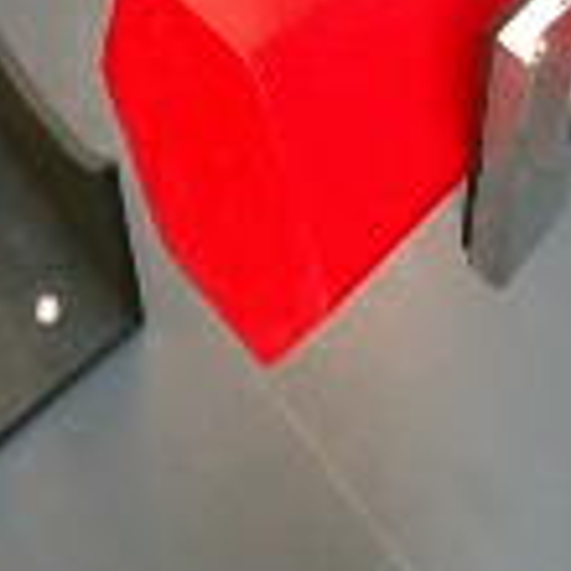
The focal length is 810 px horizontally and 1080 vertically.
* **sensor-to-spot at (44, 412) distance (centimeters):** 33.3
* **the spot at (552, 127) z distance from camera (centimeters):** 11.4
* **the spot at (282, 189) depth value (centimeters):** 11.3
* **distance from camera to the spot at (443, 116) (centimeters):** 12.8
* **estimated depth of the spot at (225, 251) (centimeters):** 13.2
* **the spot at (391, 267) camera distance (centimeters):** 36.6
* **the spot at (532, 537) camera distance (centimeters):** 30.4
